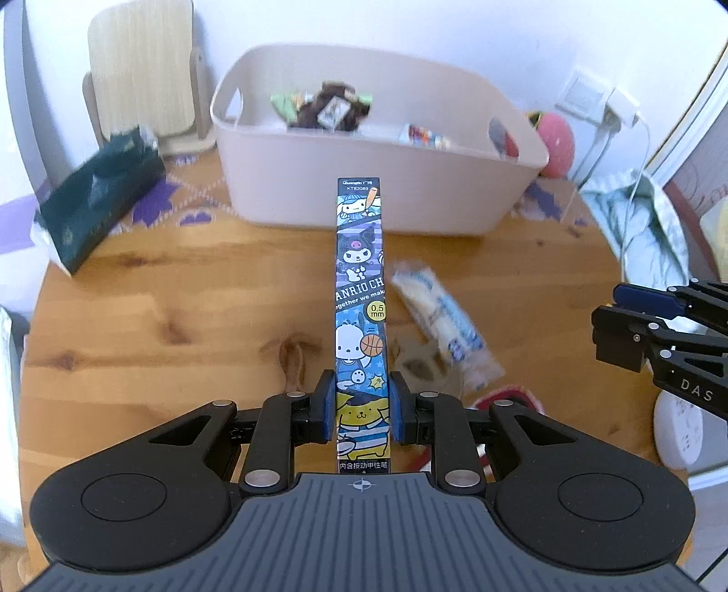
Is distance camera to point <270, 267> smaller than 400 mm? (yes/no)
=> yes
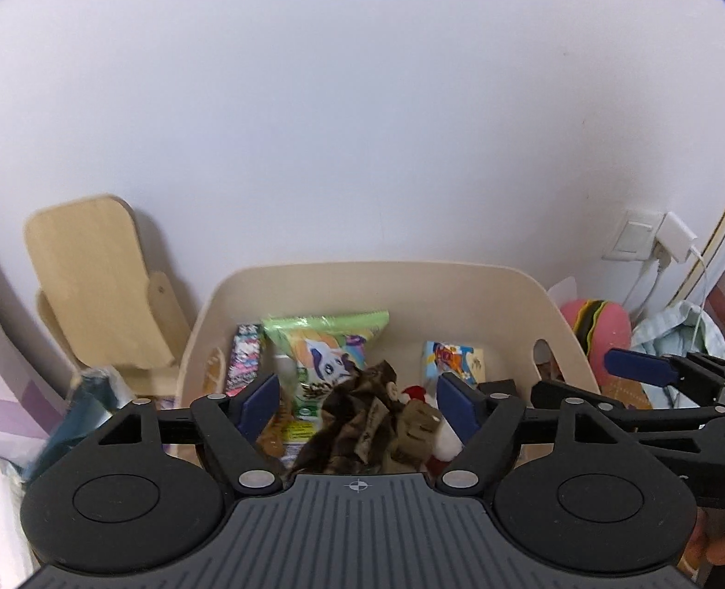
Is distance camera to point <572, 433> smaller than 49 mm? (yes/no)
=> no
